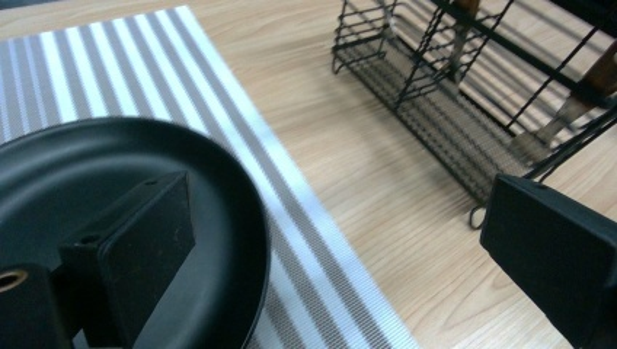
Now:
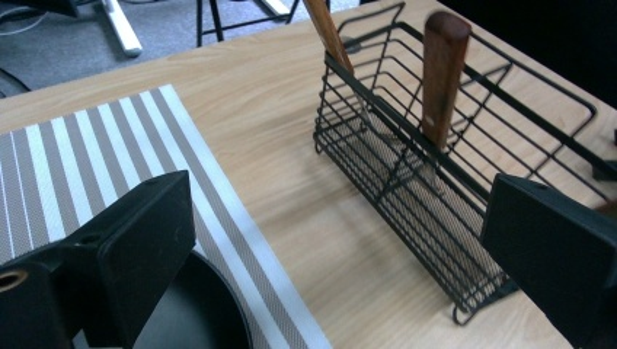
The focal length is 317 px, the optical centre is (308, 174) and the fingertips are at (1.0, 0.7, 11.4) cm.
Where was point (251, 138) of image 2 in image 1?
[267, 57]
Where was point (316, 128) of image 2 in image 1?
[336, 45]
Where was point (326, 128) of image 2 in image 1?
[346, 45]
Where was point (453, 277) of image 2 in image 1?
[475, 185]
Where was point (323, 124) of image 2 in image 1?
[343, 41]
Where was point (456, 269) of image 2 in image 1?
[480, 179]
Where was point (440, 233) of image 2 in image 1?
[466, 145]
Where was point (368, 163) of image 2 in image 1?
[389, 79]
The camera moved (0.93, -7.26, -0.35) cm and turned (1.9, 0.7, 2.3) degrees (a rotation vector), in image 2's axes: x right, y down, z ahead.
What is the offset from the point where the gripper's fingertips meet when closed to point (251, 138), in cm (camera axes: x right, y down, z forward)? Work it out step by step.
Same point in image 1: (267, 57)
Lens distortion: small
Without the rotation = (267, 57) rotated by (-1.9, -0.7, -2.3) degrees = (259, 70)
Parallax in y = 70 - 138 = -68 px
Pixels from centre = 70 - 174 = -104 px
Depth = (focal length · move down - pixels from centre · move ahead) / parallax = (317 · (-7.26) - (-104) · (-0.35)) / (-68) = (-2301.42 - 36.4) / (-68) = -2337.82 / (-68) = 34.4 cm
Right of the camera = (x - centre x) · depth / focal length = (251 - 308) · 34.4 / 317 = -6.2 cm
Down from the camera = (y - centre y) · depth / focal length = (138 - 174) · 34.4 / 317 = -3.9 cm
Offset = (right, down, depth) - fingertips = (-6.2, -3.9, 34.4) - (1.0, 0.7, 11.4) = (-7.2, -4.6, 23.0) cm
Between the fingers? no
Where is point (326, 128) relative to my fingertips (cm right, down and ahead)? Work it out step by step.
Same point in image 1: (346, 45)
Lens distortion: small
Without the rotation = (346, 45) rotated by (-1.9, -0.7, -2.3) degrees = (337, 56)
Parallax in y = 56 - 128 = -72 px
Pixels from centre = 56 - 174 = -118 px
Depth = (focal length · move down - pixels from centre · move ahead) / parallax = (317 · (-7.26) - (-118) · (-0.35)) / (-72) = (-2301.42 - 41.3) / (-72) = -2342.72 / (-72) = 32.5 cm
Right of the camera = (x - centre x) · depth / focal length = (326 - 308) · 32.5 / 317 = 1.8 cm
Down from the camera = (y - centre y) · depth / focal length = (128 - 174) · 32.5 / 317 = -4.7 cm
Offset = (right, down, depth) - fingertips = (1.8, -4.7, 32.5) - (1.0, 0.7, 11.4) = (0.8, -5.4, 21.1) cm
Between the fingers? no
